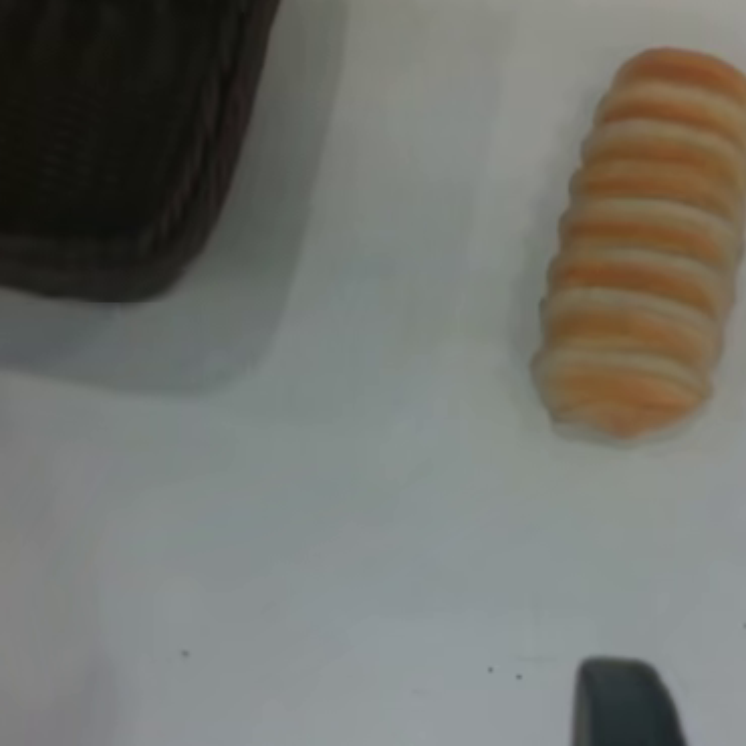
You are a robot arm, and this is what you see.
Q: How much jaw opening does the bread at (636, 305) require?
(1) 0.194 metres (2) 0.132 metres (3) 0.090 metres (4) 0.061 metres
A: (4)
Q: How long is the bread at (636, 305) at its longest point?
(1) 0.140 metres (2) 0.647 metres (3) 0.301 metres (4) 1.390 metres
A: (1)
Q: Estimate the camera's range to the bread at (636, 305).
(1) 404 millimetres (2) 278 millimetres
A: (1)
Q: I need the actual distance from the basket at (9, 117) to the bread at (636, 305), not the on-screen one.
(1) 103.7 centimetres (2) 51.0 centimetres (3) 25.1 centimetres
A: (3)
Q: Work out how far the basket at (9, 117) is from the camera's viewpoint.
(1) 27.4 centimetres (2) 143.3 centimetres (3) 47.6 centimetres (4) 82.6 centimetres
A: (3)
